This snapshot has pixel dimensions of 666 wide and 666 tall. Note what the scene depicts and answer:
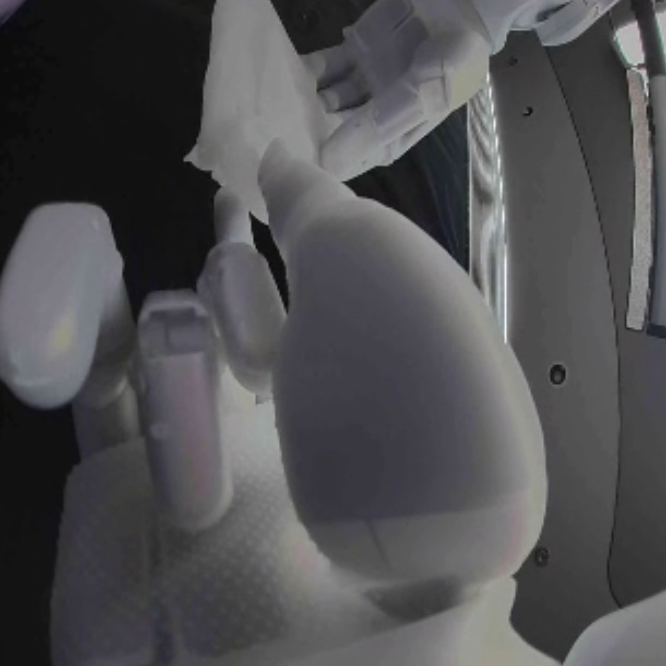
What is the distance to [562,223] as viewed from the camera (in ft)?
4.004

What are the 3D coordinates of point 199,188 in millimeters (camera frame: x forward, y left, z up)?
(488, 253, 214)

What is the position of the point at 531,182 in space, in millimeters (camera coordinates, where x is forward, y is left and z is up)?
(1358, -1145, 623)

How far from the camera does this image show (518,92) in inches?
57.63

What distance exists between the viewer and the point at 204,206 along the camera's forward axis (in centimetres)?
49.9

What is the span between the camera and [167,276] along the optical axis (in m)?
0.462

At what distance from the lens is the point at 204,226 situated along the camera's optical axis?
0.501 meters

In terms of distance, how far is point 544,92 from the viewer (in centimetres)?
133.4

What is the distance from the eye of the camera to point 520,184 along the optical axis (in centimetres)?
140.7

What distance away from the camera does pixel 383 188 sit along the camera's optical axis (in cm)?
106.0

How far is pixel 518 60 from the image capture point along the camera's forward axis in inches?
58.32
